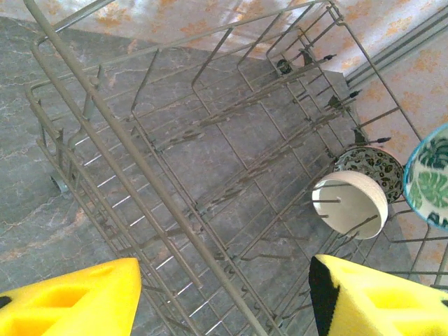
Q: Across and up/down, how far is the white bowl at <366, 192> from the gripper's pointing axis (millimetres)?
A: right 199 mm, then down 125 mm
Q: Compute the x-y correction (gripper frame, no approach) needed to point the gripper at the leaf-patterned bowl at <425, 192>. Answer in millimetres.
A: right 214 mm, then down 78 mm
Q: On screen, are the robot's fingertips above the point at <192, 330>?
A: yes
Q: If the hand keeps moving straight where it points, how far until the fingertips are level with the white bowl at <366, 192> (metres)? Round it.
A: 0.26 m
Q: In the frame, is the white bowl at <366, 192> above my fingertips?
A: yes
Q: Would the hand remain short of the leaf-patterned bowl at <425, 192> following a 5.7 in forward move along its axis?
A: yes
